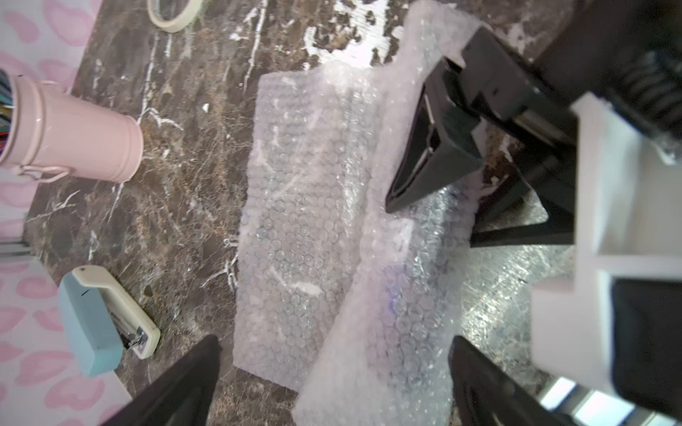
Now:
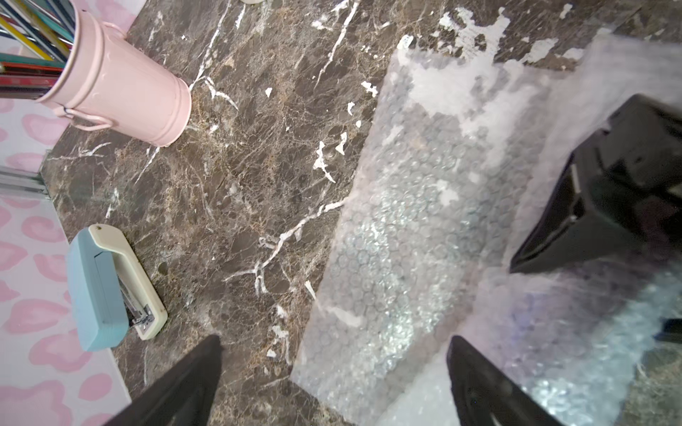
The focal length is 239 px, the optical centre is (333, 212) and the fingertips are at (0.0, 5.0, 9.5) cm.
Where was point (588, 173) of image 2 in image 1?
[439, 102]
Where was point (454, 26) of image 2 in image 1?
[346, 9]
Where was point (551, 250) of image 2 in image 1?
[415, 184]
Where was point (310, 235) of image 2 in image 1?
[265, 224]
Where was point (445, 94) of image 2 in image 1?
[350, 71]
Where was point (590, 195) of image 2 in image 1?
[443, 124]
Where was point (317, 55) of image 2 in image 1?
[240, 64]
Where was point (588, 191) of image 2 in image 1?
[441, 120]
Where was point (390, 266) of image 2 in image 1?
[336, 234]
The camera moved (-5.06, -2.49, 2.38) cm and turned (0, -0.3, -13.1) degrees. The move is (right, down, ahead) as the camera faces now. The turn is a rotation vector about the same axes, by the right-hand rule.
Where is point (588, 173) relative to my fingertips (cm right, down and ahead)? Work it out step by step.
In image 1: (439, 102)
Lens distortion: small
Without the rotation = (439, 102) rotated by (0, 0.3, 13.1) degrees = (463, 129)
Disparity in x = 463 - 588 = -125 px
Pixels from centre = 463 - 333 = 130 px
Depth = (focal length * move right - pixels from centre * move ahead) / disparity = (239 * (-5.06) - 130 * 2.38) / (-125) = (-1209.34 - 309.4) / (-125) = -1518.74 / (-125) = 12.1 cm
Right of the camera = (x - centre x) * depth / focal length = (588 - 333) * 12.1 / 239 = 12.9 cm
Down from the camera = (y - centre y) * depth / focal length = (173 - 212) * 12.1 / 239 = -2.0 cm
Offset = (right, down, depth) - fingertips = (12.9, -2.0, 12.1) - (0.0, 5.0, 9.5) = (12.9, -7.0, 2.6) cm
Would the fingertips close on that exact spot? no
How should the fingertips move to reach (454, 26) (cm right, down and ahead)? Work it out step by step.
In image 1: (346, 9)
Lens distortion: small
Without the rotation = (346, 9) rotated by (0, 0.3, 13.1) degrees = (393, 17)
Disparity in x = 393 - 454 = -61 px
Pixels from centre = 393 - 333 = 60 px
Depth = (focal length * move right - pixels from centre * move ahead) / disparity = (239 * (-5.06) - 60 * 2.38) / (-61) = (-1209.34 - 142.8) / (-61) = -1352.14 / (-61) = 22.2 cm
Right of the camera ≈ 11.3 cm
Down from the camera ≈ -16.3 cm
Offset = (right, down, depth) - fingertips = (11.3, -16.3, 22.2) - (0.0, 5.0, 9.5) = (11.3, -21.3, 12.7) cm
Would the fingertips close on that exact spot? no
